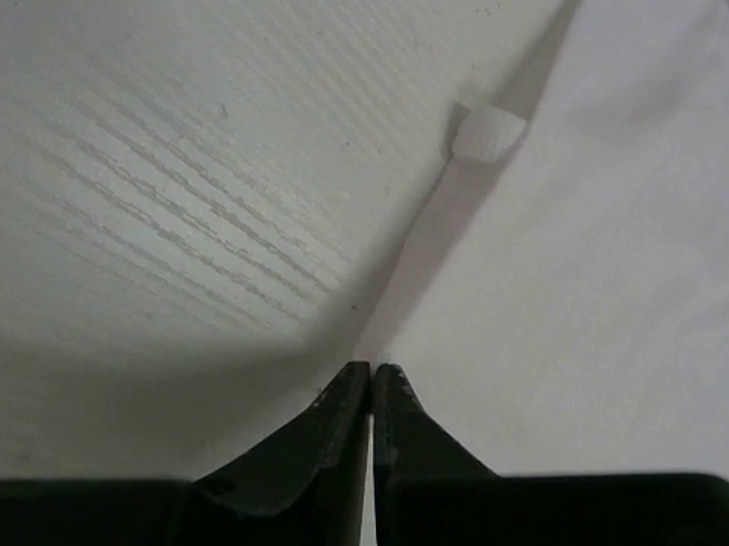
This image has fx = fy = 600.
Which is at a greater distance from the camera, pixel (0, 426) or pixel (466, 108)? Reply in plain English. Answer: Pixel (466, 108) is farther.
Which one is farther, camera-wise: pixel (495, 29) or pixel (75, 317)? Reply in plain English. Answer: It would be pixel (495, 29).
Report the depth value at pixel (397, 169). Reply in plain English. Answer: It's about 16 centimeters away.
